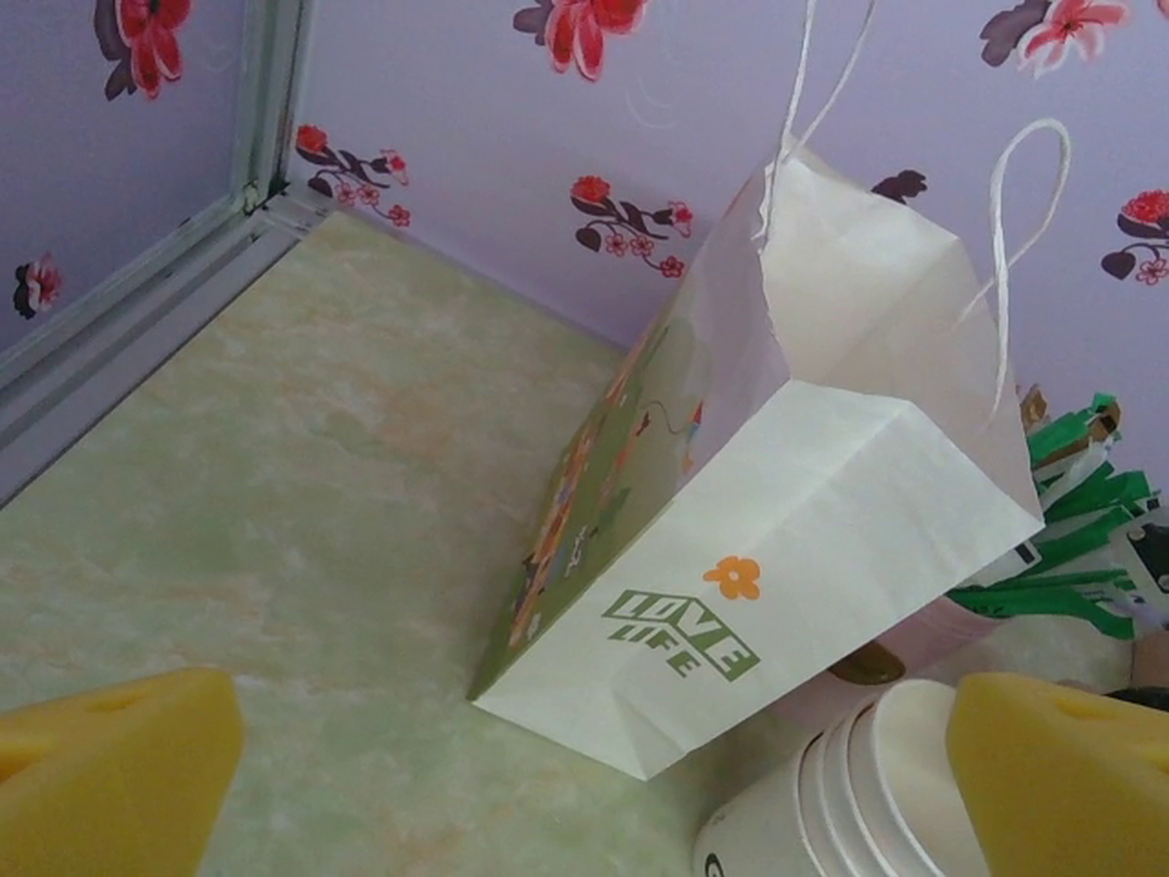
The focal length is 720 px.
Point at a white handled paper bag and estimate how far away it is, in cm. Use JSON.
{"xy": [797, 464], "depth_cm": 24.6}
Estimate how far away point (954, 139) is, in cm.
50.5
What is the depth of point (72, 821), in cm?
6.6
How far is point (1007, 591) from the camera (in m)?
0.353
